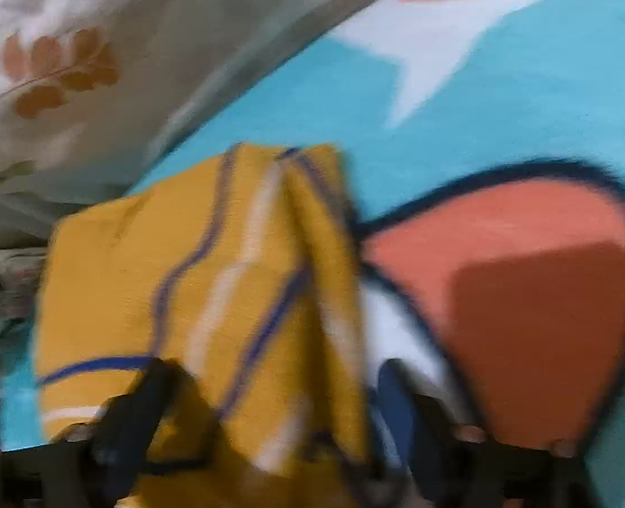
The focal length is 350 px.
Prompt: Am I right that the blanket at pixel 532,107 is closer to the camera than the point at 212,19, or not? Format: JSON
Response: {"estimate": true}

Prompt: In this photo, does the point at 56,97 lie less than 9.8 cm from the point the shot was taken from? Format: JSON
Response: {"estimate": false}

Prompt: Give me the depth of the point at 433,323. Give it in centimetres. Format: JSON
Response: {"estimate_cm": 11.0}

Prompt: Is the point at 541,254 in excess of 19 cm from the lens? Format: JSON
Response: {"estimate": false}

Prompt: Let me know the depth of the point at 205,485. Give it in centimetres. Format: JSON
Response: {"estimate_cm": 9.1}

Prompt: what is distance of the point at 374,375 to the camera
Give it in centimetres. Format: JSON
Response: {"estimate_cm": 11.6}

